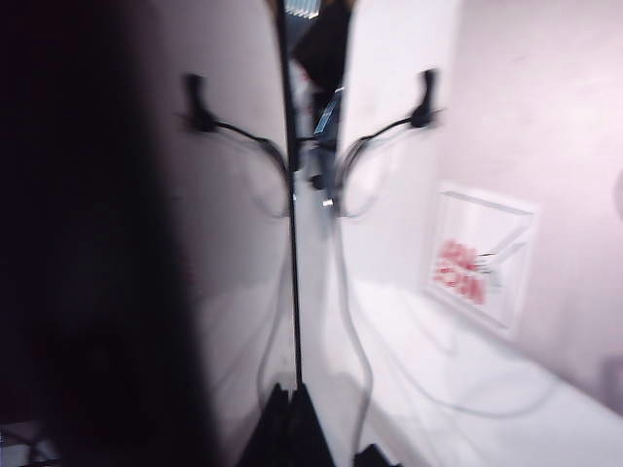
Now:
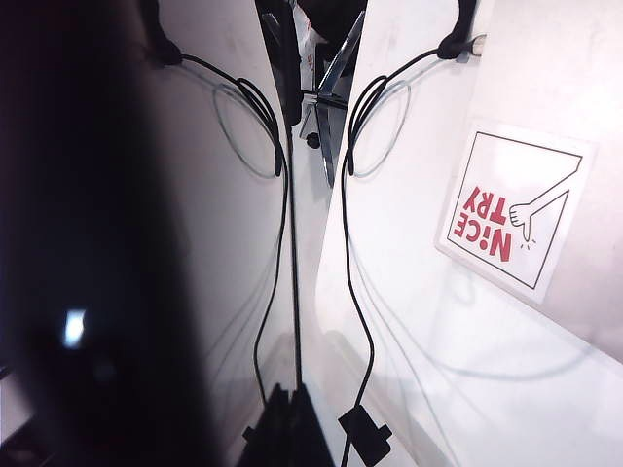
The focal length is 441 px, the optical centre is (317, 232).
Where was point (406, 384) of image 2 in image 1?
[407, 419]
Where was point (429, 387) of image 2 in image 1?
[428, 423]
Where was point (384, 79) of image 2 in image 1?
[366, 141]
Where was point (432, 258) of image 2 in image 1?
[420, 302]
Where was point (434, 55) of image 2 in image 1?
[406, 124]
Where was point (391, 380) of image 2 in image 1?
[394, 416]
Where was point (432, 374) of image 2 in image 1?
[429, 410]
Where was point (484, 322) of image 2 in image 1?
[469, 359]
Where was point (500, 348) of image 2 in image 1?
[485, 383]
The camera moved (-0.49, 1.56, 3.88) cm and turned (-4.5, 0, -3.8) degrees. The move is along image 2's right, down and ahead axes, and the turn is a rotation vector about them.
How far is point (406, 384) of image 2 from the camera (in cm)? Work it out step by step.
Match in image 1: (407, 419)
Lens distortion: small
Corrected for the turn = (407, 419) rotated by (4.5, 0, 3.8) degrees = (393, 385)
Parallax in x = 393 − 406 = -13 px
Pixels from centre = 393 − 317 = 76 px
Depth = (focal length × move right − pixels from centre × move ahead) / parallax = (441 × (-0.49) − 76 × 3.88) / (-13) = (-216.09 − 294.88) / (-13) = -510.97 / (-13) = 39.3 cm
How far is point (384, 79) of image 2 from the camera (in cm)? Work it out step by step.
Match in image 1: (366, 141)
Lens distortion: small
Corrected for the turn = (366, 141) rotated by (4.5, 0, 3.8) degrees = (374, 108)
Parallax in y = 108 − 79 = 29 px
Pixels from centre = 108 − 232 = -124 px
Depth = (focal length × move down − pixels from centre × move ahead) / parallax = (441 × 1.56 − (-124) × 3.88) / 29 = (687.96 − (-481.12)) / 29 = 1169.08 / 29 = 40.3 cm
